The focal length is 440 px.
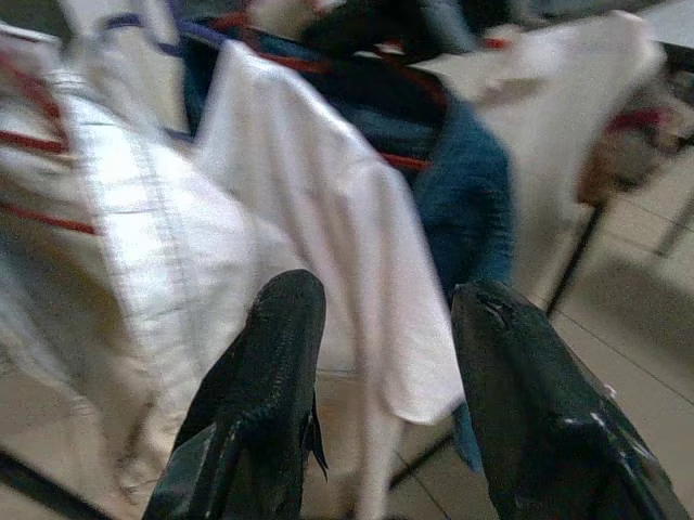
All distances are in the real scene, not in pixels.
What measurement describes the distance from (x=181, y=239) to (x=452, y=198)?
0.517 ft

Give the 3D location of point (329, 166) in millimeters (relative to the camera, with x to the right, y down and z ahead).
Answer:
(-12, -50, 236)

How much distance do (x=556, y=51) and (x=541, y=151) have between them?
0.092m

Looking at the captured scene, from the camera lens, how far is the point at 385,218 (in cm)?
23.5

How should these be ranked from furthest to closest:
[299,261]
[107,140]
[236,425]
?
[299,261] → [107,140] → [236,425]

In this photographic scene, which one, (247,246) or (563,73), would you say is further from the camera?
(563,73)

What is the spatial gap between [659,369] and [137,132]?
1127 millimetres

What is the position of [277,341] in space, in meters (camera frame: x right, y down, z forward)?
(-0.012, 0.013, 0.071)

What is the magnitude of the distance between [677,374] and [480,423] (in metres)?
1.134

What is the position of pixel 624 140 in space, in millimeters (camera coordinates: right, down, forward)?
(246, -109, 399)

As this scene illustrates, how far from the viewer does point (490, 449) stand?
0.075 m

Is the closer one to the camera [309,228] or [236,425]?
[236,425]

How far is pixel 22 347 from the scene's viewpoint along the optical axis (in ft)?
1.015

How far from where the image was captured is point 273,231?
259 millimetres

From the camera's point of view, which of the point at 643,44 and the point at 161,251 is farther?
the point at 643,44

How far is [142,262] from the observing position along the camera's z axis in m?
0.207

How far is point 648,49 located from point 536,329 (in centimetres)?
38.8

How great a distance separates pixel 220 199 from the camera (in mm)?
233

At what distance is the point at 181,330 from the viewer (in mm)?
231

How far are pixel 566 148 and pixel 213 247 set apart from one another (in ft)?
1.129

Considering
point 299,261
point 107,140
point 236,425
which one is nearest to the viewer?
point 236,425

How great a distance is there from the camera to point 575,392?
0.061 meters

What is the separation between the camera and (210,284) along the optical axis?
23.6 centimetres
